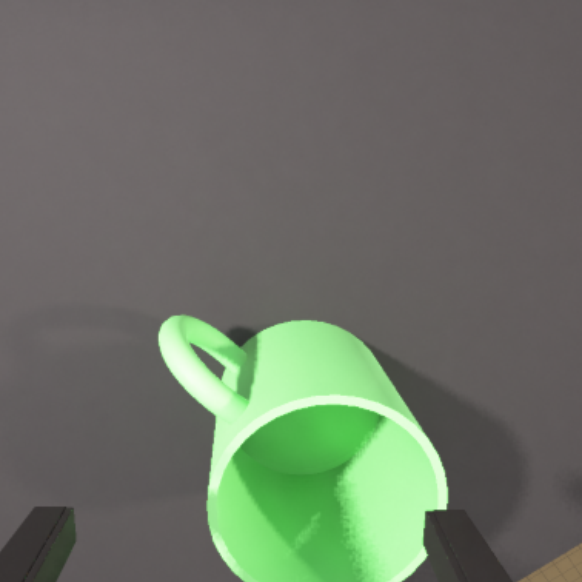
### Of the mug at [308, 468] and pixel [253, 361], which lies nearer to the camera?
pixel [253, 361]

### how far is the mug at [308, 468] from pixel [253, 361] in real life
[cm]
7.5

### Check whether the distance from the camera to pixel [97, 382] is below 10 cm.
no

### Which is more close to camera, pixel [80, 224] or pixel [525, 559]?
pixel [80, 224]

